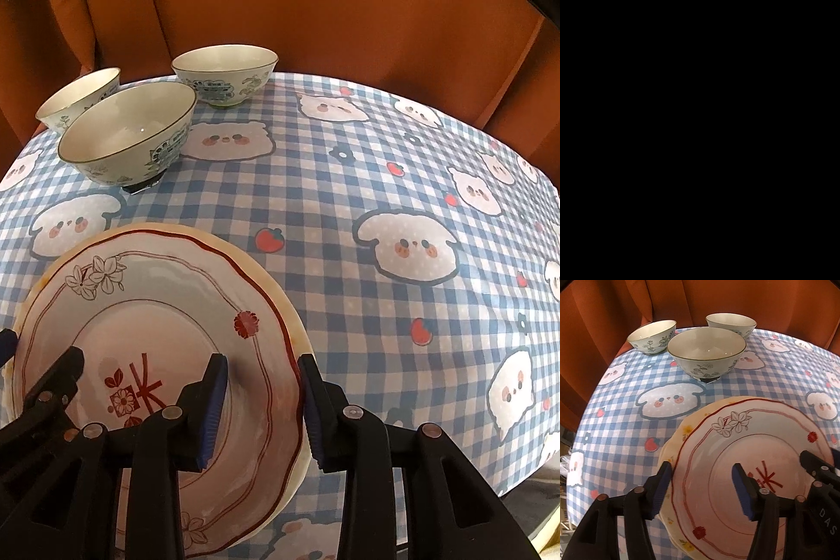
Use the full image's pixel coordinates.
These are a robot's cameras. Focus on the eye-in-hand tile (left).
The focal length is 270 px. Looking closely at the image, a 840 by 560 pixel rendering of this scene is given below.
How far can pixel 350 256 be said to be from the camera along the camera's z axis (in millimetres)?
208

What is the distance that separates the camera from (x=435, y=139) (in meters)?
0.322

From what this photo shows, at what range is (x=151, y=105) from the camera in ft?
0.634

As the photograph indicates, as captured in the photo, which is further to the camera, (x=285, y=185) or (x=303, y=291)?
(x=285, y=185)

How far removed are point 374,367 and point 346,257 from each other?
87 mm

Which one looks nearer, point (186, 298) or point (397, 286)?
point (186, 298)

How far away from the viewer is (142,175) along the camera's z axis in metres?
0.178

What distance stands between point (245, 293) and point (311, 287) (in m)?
0.081

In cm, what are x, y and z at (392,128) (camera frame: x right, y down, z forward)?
(16.3, -21.6, 30.8)

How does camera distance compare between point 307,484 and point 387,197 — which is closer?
point 307,484

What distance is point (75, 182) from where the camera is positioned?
0.215 metres

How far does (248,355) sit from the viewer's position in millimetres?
116

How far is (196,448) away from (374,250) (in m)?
0.198

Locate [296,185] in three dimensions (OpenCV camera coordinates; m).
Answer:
(0.016, -0.087, 0.233)

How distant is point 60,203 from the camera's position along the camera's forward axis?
0.202 m

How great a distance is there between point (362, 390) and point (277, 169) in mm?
203

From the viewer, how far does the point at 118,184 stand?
17.9cm

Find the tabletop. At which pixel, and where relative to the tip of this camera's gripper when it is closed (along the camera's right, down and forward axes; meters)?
(349,207), offset (0.072, -0.110, 0.103)
